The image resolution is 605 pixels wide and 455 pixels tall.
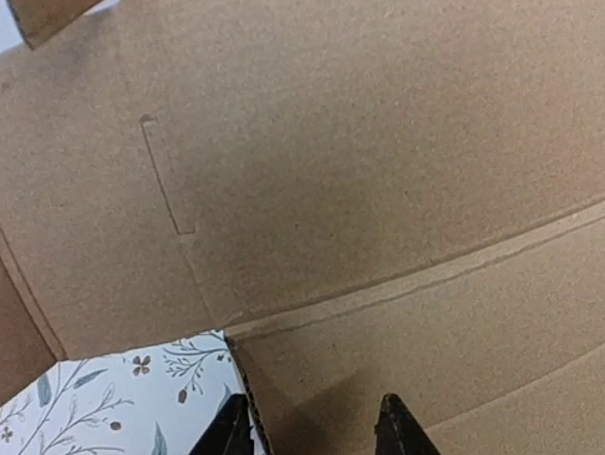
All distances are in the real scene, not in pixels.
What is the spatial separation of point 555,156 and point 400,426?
0.092m

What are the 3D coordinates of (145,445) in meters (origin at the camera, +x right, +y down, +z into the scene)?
(-0.091, 0.127, 0.213)

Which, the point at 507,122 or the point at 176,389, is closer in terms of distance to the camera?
the point at 507,122

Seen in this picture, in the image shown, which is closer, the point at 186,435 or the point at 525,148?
the point at 525,148

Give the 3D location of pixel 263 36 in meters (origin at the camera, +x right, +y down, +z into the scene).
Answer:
(-0.009, -0.045, 0.093)

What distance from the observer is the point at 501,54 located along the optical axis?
10.0 cm

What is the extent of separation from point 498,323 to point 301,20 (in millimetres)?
109

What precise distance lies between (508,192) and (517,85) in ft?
0.105

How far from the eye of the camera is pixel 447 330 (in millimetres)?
126

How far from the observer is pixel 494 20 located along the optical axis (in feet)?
0.311

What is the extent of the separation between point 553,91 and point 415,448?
0.102 metres

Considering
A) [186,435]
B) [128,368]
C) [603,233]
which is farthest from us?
[128,368]

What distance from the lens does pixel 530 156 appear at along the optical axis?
11.3 centimetres

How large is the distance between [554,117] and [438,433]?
10.7 cm

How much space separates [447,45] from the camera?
0.097 m

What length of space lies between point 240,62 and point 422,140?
5.1cm

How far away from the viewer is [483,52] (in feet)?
0.325

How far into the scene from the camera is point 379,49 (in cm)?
9.6

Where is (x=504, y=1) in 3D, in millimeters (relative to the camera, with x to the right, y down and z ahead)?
(54, -59, 92)

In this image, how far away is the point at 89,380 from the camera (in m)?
0.242

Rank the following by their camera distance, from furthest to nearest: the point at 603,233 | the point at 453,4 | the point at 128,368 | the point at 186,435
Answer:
the point at 128,368
the point at 186,435
the point at 603,233
the point at 453,4

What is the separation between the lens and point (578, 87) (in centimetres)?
10.5

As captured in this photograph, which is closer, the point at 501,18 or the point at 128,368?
the point at 501,18
